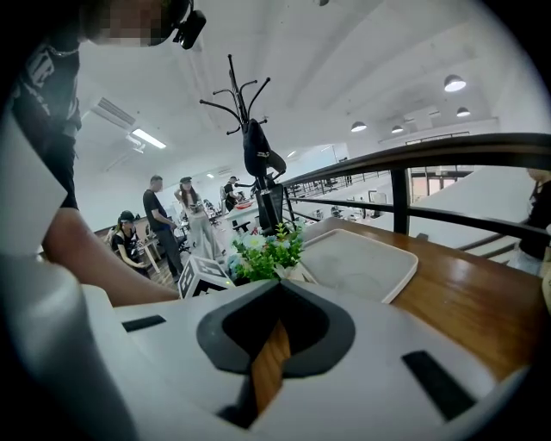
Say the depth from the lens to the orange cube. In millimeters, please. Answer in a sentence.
The camera can't see the orange cube from here.
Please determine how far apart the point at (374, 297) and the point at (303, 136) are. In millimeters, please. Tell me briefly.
About 4680 millimeters, straight-line.
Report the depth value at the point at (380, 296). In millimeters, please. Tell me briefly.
185 millimeters, roughly.
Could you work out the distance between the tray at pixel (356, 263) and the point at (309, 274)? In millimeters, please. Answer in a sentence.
That's roughly 126 millimeters.
